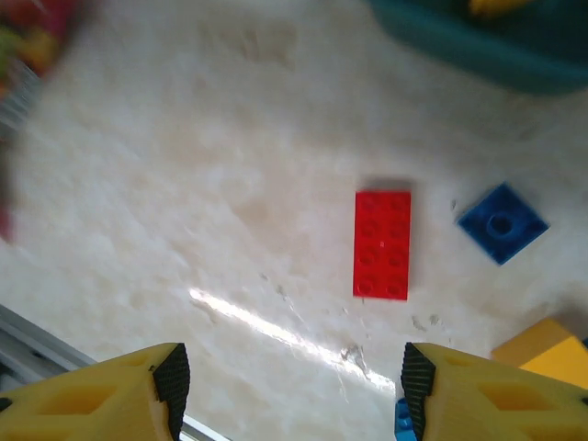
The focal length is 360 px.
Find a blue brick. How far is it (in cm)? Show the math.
Position in the image: (503, 224)
Edge pixels: (481, 202), (525, 246)
Span in pixels = √((525 − 481)² + (246 − 202)²) = 62 px
Actual span ≈ 3.1 cm
Depth = focal length × actual span / span in pixels = 360 × 3.1 / 62 = 18.0 cm
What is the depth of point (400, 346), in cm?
22.8
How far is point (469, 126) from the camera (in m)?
0.211
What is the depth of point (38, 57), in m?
0.276
